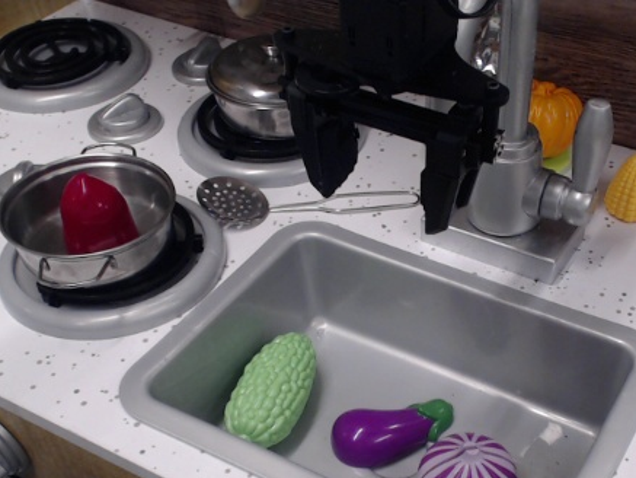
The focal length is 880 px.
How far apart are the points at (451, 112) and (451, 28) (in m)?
0.039
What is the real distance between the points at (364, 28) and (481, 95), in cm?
4.9
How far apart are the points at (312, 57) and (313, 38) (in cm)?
1.3
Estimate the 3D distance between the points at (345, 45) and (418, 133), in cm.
4.4
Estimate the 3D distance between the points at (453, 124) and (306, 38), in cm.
7.3
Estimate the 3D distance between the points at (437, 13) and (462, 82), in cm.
2.8
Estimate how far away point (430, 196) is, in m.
0.359
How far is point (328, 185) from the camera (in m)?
0.392
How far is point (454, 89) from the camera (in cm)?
33.1
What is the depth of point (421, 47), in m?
0.335
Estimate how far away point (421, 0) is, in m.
0.322
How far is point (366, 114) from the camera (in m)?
0.360
